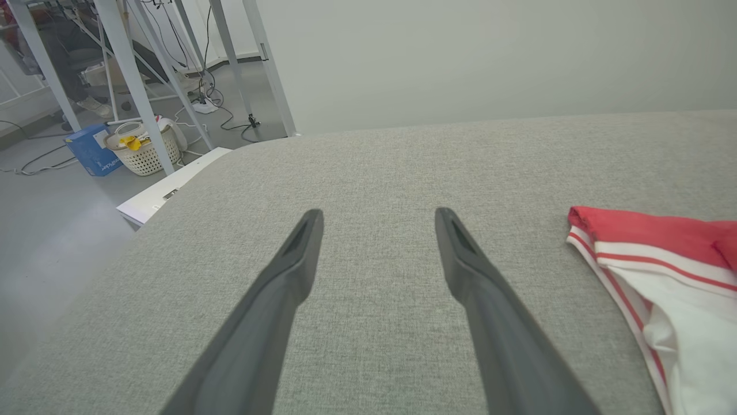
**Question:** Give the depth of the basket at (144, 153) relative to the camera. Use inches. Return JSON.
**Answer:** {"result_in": 42.8}

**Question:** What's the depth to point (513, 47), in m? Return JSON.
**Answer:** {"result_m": 0.471}

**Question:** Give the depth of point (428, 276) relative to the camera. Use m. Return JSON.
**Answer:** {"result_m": 0.189}

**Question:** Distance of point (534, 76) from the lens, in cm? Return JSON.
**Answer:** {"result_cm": 49.4}

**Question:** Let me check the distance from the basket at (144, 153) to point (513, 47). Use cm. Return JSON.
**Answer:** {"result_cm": 128.8}

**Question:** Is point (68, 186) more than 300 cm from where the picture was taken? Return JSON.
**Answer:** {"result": false}

